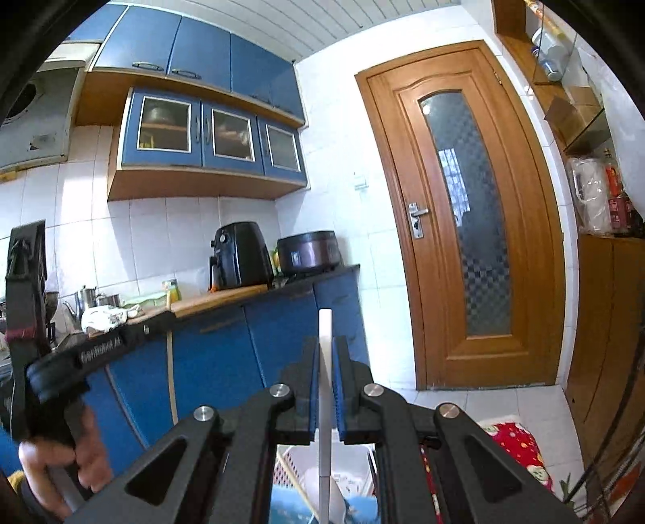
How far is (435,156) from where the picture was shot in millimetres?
1024

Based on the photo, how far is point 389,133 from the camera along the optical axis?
1118 millimetres

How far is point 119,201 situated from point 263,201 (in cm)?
92.3

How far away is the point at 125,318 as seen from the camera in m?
0.502

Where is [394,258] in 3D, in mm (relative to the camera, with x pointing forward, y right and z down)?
(1255, 375, -113)

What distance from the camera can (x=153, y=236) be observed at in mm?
935

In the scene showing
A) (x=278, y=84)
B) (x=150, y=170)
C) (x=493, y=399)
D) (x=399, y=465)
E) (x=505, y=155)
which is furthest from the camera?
(x=278, y=84)

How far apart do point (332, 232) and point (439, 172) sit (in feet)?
2.065

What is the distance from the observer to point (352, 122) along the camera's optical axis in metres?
1.217

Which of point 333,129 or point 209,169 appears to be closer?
point 209,169

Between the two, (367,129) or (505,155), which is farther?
(367,129)

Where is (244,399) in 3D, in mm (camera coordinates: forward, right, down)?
(703, -254, 385)

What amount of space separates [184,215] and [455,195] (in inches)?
52.71

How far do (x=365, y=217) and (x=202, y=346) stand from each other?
103.2 centimetres

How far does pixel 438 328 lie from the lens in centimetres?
117.6

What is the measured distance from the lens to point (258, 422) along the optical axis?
0.066 metres

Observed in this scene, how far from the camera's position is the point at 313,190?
1.444 m
